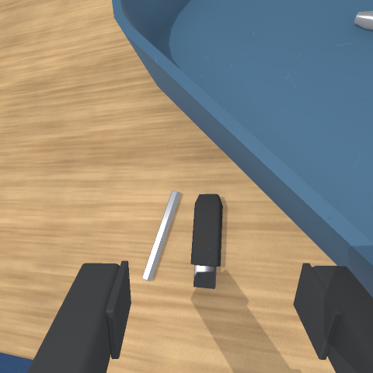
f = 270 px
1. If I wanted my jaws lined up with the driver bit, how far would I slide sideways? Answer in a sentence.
The left/right displacement of the driver bit relative to the tool tip is 2.5 cm left.
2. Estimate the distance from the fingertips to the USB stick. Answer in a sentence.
From the fingertips, the distance to the USB stick comes to 5.3 cm.
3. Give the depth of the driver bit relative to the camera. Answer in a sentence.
The distance from the camera to the driver bit comes out to 17.0 cm.
